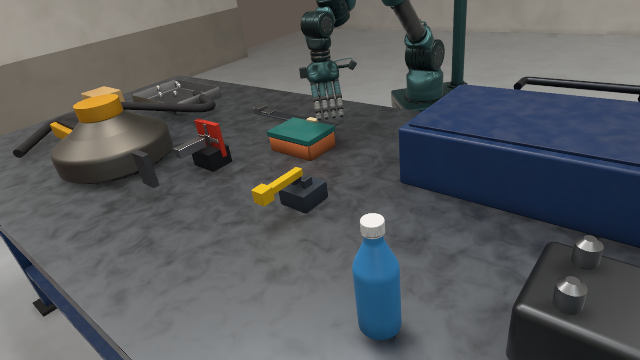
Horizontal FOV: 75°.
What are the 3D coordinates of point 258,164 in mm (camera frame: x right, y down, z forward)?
(-194, -49, 1306)

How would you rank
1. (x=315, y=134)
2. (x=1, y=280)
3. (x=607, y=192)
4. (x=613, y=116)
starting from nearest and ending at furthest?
1. (x=607, y=192)
2. (x=613, y=116)
3. (x=315, y=134)
4. (x=1, y=280)

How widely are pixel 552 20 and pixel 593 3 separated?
482 mm

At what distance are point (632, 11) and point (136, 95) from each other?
225.05 inches

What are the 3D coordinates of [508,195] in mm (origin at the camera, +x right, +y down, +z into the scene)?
(415, 34, 913)

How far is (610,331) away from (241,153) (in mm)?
1115

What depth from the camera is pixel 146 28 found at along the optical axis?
5.347m

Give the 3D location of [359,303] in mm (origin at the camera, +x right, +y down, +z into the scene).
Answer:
(63, 197, 662)

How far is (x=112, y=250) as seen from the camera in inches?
39.36

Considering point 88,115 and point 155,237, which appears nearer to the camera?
point 155,237

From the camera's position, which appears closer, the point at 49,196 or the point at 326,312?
the point at 326,312

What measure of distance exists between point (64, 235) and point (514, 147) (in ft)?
3.667

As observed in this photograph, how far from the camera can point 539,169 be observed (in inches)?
33.16

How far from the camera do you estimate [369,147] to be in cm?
131.4

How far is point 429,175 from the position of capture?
3.369ft

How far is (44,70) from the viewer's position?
459.7 centimetres

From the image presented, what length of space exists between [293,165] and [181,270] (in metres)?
0.492

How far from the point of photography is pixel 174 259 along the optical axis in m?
0.939

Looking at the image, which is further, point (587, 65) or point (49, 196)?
point (587, 65)

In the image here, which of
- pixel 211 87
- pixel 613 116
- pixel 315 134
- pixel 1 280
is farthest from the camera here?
pixel 1 280

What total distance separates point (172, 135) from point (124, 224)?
604mm

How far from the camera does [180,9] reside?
5635 mm

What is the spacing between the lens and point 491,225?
90.5 cm
